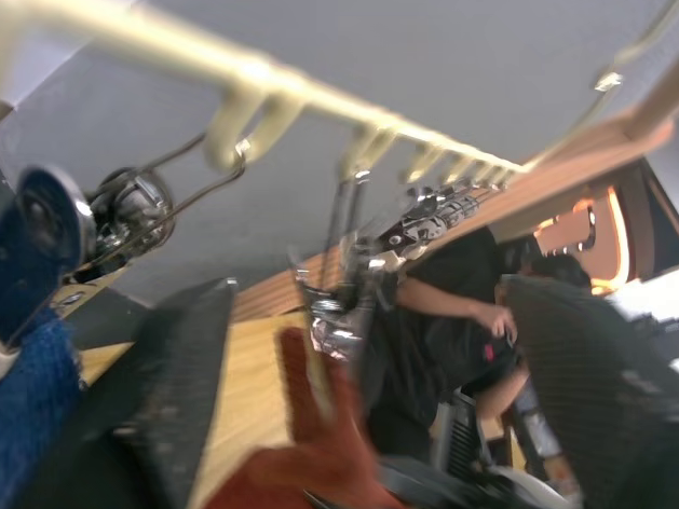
Between the point at (620,481) and the point at (523,341), which is at greater depth?

The point at (523,341).

For the log: distance between the point at (675,110) and the point at (612,497)?

Around 16.6 in.

How far from the point at (599,496) is the point at (170,324)?

Around 3.1 in.

I want to know how far the point at (612,497) is from the camera.

Around 2.7 in.

